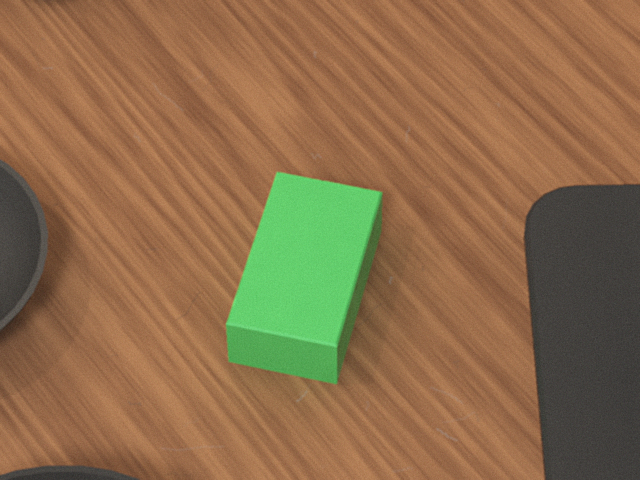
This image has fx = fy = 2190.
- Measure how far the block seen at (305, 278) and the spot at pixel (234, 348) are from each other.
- Approximately 1.7 inches.
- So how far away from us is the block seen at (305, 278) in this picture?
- Approximately 37.1 inches.
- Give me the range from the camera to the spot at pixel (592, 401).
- Approximately 36.6 inches.
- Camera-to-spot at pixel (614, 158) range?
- Approximately 40.2 inches.
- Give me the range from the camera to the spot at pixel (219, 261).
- Approximately 38.8 inches.
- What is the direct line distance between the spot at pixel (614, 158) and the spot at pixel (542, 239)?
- Approximately 2.6 inches.
